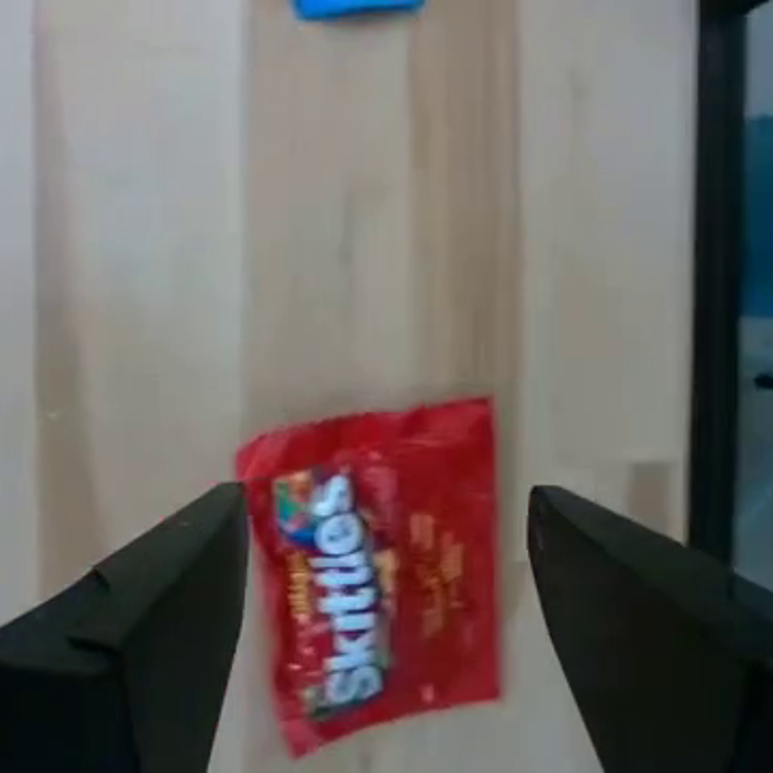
1. How far away from the fingertips is the crinkly red packet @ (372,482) in m? No need to be exact. Reply in plain English.
Straight-line range from the fingertips to the crinkly red packet: 0.06 metres.
